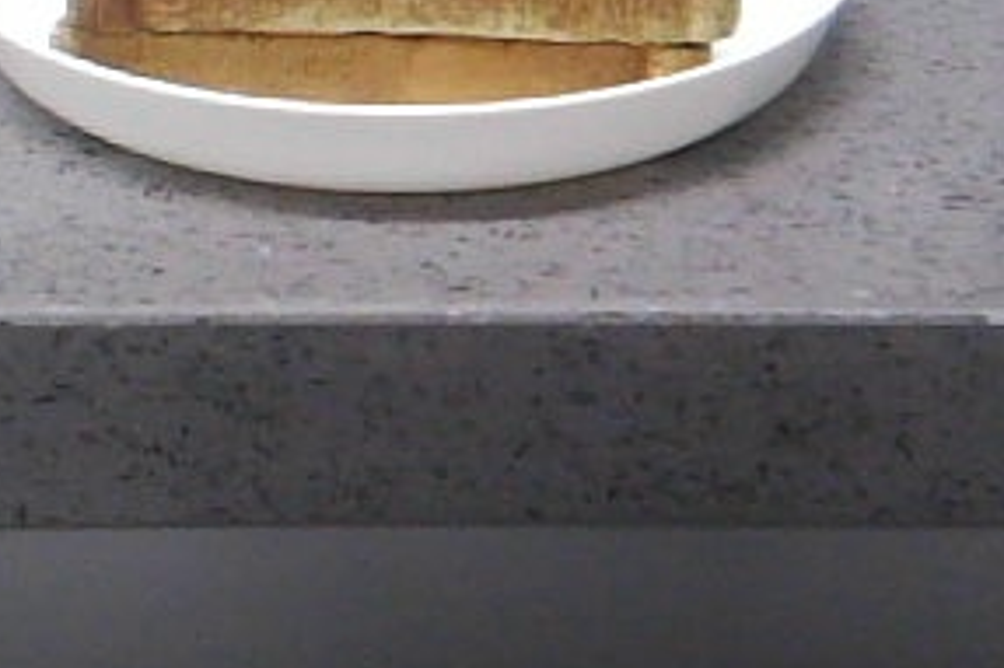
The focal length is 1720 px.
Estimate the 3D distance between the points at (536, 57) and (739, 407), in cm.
6.9
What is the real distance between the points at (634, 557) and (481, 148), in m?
0.08
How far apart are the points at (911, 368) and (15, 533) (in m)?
0.15
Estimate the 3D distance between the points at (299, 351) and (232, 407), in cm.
1.4
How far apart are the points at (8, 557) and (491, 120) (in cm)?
11.6
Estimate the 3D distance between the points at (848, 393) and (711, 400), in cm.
2.1
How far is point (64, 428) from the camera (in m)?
0.27
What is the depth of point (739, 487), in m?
0.27
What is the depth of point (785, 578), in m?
0.30
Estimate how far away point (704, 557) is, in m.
0.30
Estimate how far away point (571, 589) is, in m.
0.30
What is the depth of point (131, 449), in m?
0.27
